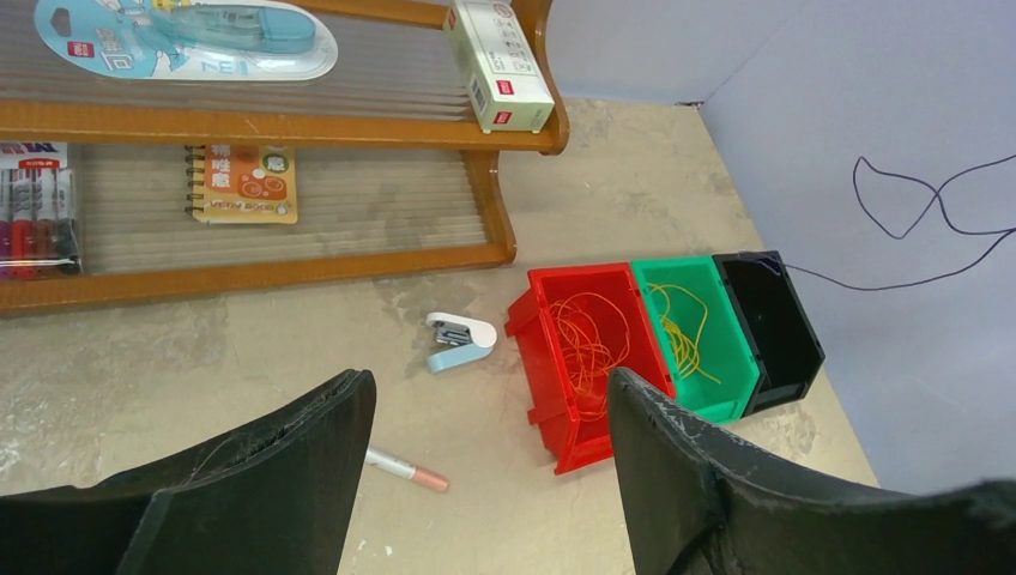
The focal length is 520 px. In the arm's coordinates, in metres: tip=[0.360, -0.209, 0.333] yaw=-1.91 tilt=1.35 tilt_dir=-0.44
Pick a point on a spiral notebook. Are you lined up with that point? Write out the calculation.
Spiral notebook: pixel (241, 176)
Spot straight below the gripper: (341, 498)
Gap right in the image ~ -0.130 m
Gap up in the image ~ 0.250 m
Image right, in the arm's axes = (cos(yaw), sin(yaw)) = (cos(-1.91), sin(-1.91)) = (-0.333, -0.943)
Image up, in the arm's axes = (-sin(yaw), cos(yaw)) = (0.943, -0.333)
Move = gap right * image right + gap up * image up = -0.130 * (-0.333, -0.943) + 0.250 * (0.943, -0.333) = (0.279, 0.039) m
Goal = tip + move = (0.360, -0.209) + (0.279, 0.039) = (0.639, -0.170) m
Length of the move = sqrt(0.279**2 + 0.039**2) = 0.282 m
Lined up (within 0.02 m)? 0.282 >= 0.02, so no
